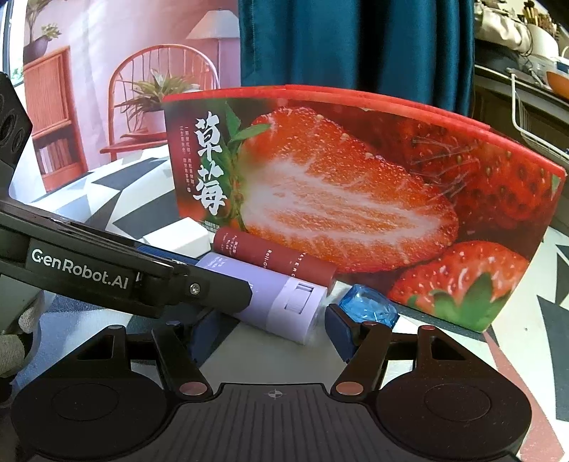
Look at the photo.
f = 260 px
Q1. Distance between the spot at (75, 180) and the spot at (439, 60) please
(a) 1453 mm (b) 724 mm
A1. b

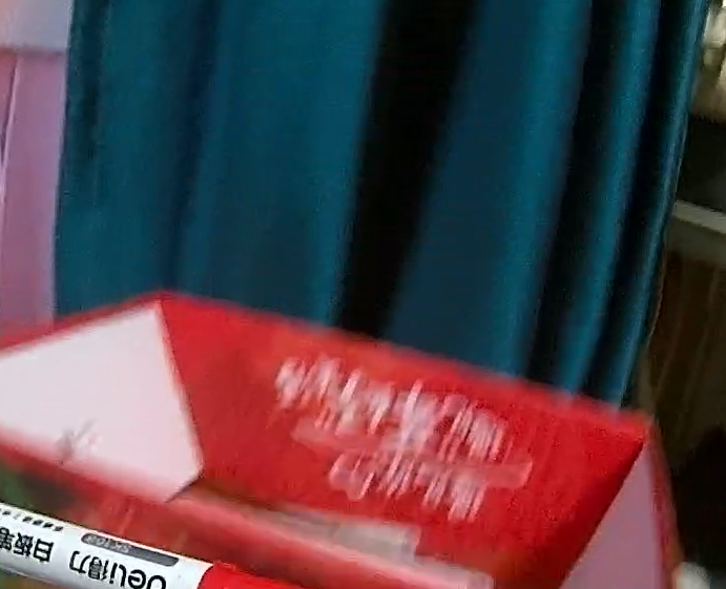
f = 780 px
Q2. Distance between the spot at (399, 123) and the spot at (212, 540) please
(a) 119 mm (b) 219 mm (c) 404 mm (d) 745 mm
A2. c

